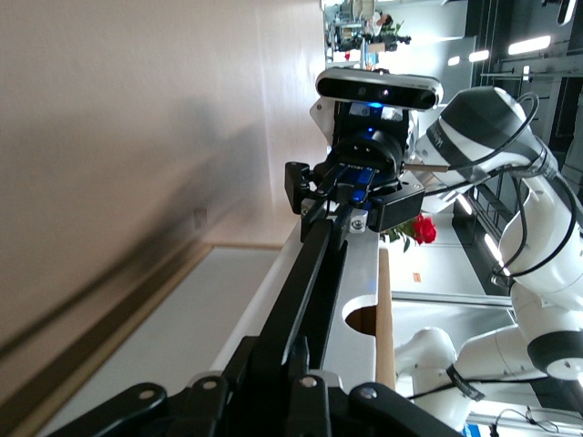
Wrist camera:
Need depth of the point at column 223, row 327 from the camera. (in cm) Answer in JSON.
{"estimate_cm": 28.0}
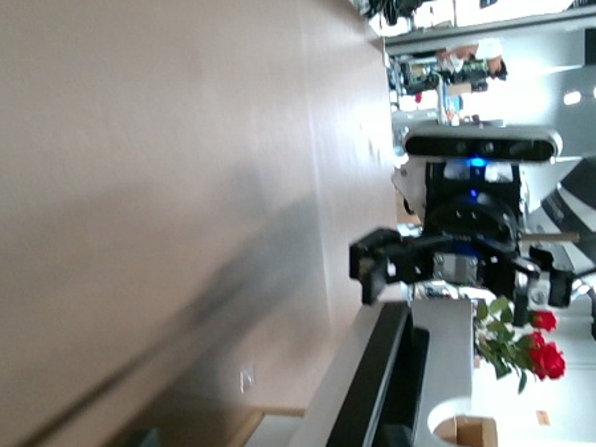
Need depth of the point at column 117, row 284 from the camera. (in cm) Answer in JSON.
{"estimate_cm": 29.0}
